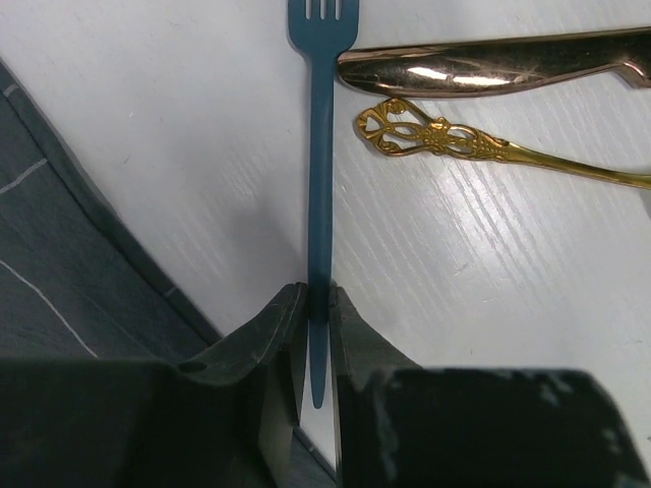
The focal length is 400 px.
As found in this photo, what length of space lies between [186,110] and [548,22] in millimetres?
124

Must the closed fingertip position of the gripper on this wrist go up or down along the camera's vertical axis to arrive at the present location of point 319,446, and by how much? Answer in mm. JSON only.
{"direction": "down", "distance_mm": 68}

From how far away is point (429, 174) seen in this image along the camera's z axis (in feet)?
0.464

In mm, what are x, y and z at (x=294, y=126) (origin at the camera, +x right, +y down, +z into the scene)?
(-12, -42, 136)

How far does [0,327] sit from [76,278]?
0.123 ft

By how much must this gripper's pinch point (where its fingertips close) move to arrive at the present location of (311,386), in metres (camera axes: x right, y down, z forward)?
(-0.003, 0.039, 0.008)

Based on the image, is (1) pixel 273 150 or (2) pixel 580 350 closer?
(1) pixel 273 150

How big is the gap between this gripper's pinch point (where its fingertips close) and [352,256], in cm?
1.8

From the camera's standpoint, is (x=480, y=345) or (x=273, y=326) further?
(x=480, y=345)

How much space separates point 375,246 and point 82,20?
0.122 metres

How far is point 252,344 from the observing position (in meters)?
0.087

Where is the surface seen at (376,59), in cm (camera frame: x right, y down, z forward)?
(1.5, -6.2, 12.9)

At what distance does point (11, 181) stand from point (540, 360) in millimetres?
209

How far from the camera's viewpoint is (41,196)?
137 millimetres

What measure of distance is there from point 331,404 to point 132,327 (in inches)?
3.28

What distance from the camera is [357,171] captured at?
0.460 ft

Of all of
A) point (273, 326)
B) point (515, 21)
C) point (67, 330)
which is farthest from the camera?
point (67, 330)

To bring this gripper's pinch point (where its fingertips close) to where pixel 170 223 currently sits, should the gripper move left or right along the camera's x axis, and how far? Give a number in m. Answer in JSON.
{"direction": "left", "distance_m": 0.053}

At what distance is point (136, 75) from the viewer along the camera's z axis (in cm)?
13.1

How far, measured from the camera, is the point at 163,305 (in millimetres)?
149

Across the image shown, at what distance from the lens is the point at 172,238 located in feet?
0.473

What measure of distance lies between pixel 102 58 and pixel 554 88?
152 millimetres

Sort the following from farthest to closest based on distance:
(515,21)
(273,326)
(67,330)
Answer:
(67,330)
(515,21)
(273,326)

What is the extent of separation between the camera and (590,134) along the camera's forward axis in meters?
0.139

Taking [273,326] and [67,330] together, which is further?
[67,330]

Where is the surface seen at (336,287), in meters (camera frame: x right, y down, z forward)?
(0.002, 0.014, 0.140)

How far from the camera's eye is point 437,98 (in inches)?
5.29
